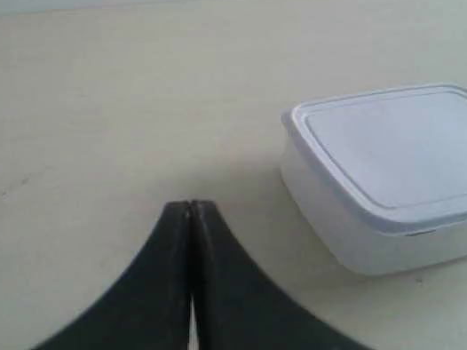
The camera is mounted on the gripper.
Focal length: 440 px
Lining my fingers up with the container at pixel (386, 171) takes a sideways move of 134 millimeters to the right.
The container at pixel (386, 171) sits 298 millimeters from the camera.
